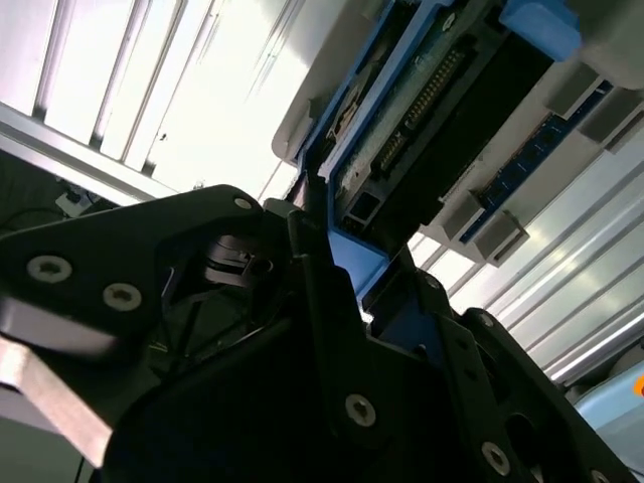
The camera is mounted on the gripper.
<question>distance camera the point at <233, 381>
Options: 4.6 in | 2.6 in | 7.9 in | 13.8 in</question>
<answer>2.6 in</answer>
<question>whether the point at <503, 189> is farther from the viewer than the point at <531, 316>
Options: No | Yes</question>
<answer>No</answer>
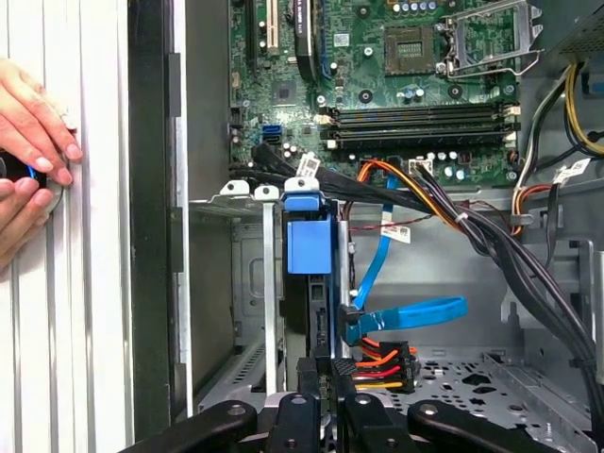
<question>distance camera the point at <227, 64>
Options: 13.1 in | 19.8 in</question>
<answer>13.1 in</answer>
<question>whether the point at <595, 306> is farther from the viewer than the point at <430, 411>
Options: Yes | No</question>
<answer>Yes</answer>
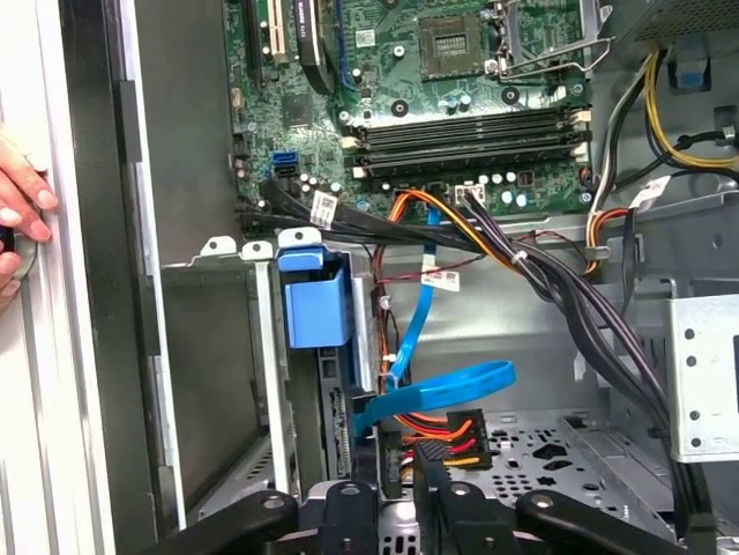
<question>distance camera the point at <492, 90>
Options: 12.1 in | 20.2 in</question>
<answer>12.1 in</answer>
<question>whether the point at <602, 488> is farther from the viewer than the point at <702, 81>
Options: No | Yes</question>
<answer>No</answer>
